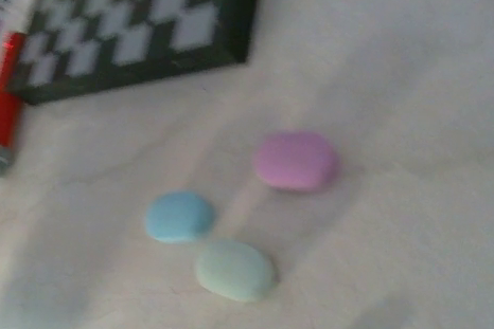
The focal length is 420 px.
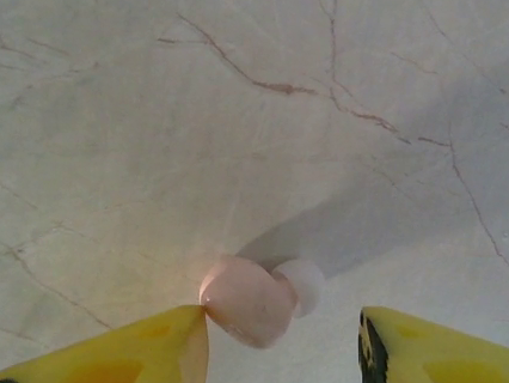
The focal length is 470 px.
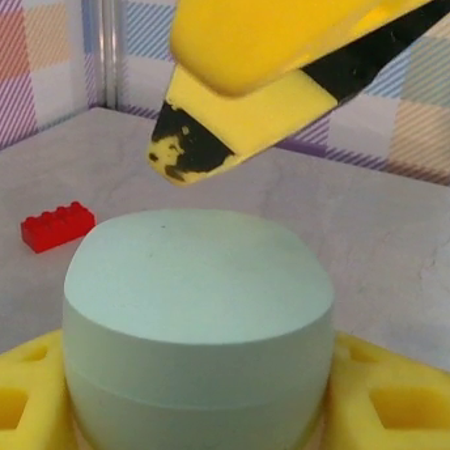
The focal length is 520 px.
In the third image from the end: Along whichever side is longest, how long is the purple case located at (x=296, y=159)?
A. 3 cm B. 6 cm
B.
